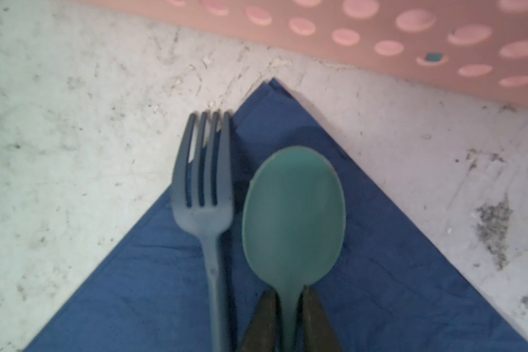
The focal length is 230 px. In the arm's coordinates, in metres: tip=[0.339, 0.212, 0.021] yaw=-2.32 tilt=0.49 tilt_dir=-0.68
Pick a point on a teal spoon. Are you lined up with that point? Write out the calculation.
Teal spoon: at (294, 207)
Going straight down, the gripper lands at: (284, 301)
Offset right in the image: about 0.004 m
Offset up in the image: about 0.038 m
Image right, in the arm's axes = (cos(yaw), sin(yaw)) = (cos(-2.32), sin(-2.32)) = (-0.681, -0.732)
Image up, in the arm's axes = (-sin(yaw), cos(yaw)) = (0.732, -0.681)
Move = offset right * image right + offset up * image up = 0.004 * (-0.681, -0.732) + 0.038 * (0.732, -0.681) = (0.025, -0.029) m
Goal = tip + move = (0.339, 0.212) + (0.025, -0.029) = (0.364, 0.183) m
Length of the move = sqrt(0.025^2 + (-0.029)^2) = 0.038 m
Lined up (within 0.02 m)? 0.038 >= 0.02, so no
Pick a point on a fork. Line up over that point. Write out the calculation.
Fork: at (204, 219)
Going straight down, the gripper lands at: (284, 301)
Offset right in the image: about -0.030 m
Offset up in the image: about 0.034 m
Image right, in the arm's axes = (cos(yaw), sin(yaw)) = (cos(-2.32), sin(-2.32)) = (-0.681, -0.732)
Image up, in the arm's axes = (-sin(yaw), cos(yaw)) = (0.732, -0.681)
Move = offset right * image right + offset up * image up = -0.030 * (-0.681, -0.732) + 0.034 * (0.732, -0.681) = (0.045, -0.001) m
Goal = tip + move = (0.339, 0.212) + (0.045, -0.001) = (0.384, 0.211) m
Length of the move = sqrt(0.045^2 + (-0.001)^2) = 0.045 m
Lined up before the move (within 0.02 m)? 0.045 >= 0.02, so no
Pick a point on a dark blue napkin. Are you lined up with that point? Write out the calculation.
Dark blue napkin: at (416, 324)
Going straight down, the gripper lands at: (284, 301)
Offset right in the image: about 0.055 m
Offset up in the image: about -0.011 m
Image right, in the arm's axes = (cos(yaw), sin(yaw)) = (cos(-2.32), sin(-2.32)) = (-0.681, -0.732)
Image up, in the arm's axes = (-sin(yaw), cos(yaw)) = (0.732, -0.681)
Move = offset right * image right + offset up * image up = 0.055 * (-0.681, -0.732) + (-0.011) * (0.732, -0.681) = (-0.046, -0.033) m
Goal = tip + move = (0.339, 0.212) + (-0.046, -0.033) = (0.293, 0.179) m
Length of the move = sqrt((-0.046)^2 + (-0.033)^2) = 0.057 m
Lined up (within 0.02 m)? 0.057 >= 0.02, so no
